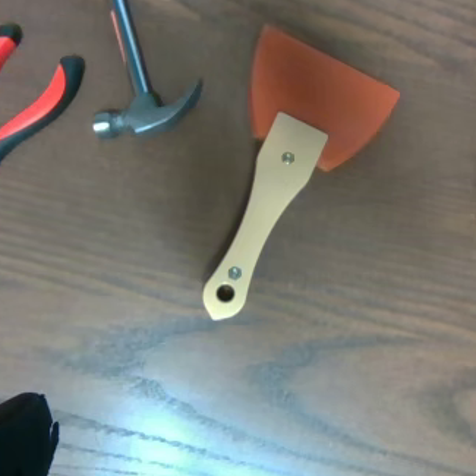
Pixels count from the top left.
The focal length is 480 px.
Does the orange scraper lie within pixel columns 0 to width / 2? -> no
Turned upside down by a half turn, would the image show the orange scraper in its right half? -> no
